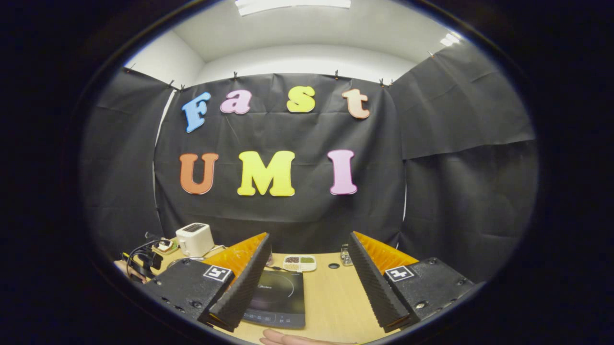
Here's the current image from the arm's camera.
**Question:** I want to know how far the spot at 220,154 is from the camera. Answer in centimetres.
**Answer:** Somewhere near 89.0 centimetres.

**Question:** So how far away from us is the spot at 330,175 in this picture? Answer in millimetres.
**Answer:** The spot at 330,175 sits about 926 millimetres away.

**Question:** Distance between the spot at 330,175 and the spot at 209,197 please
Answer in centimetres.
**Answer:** Approximately 79.4 centimetres.

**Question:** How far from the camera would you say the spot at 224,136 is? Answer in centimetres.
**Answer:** It's about 90.7 centimetres away.

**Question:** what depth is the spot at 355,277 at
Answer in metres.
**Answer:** 0.500 metres, roughly.

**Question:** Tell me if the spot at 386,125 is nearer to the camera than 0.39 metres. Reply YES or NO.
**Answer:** NO

